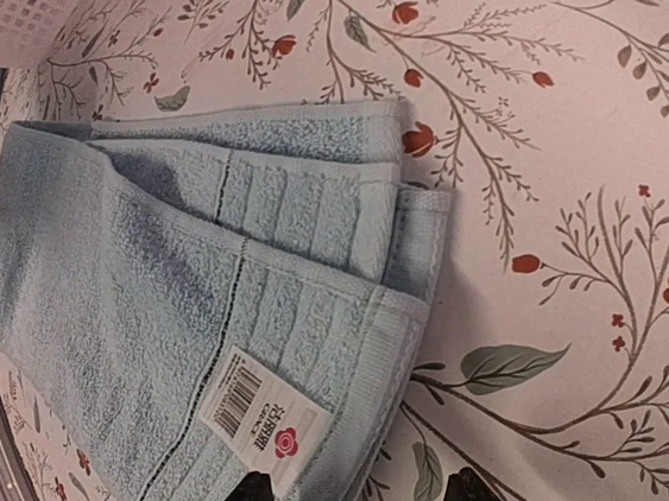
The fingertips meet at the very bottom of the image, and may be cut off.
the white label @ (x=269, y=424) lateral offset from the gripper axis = 2.8 centimetres left.
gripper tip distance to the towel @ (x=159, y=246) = 12.3 centimetres.
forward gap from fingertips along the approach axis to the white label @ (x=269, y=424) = 3.0 centimetres.
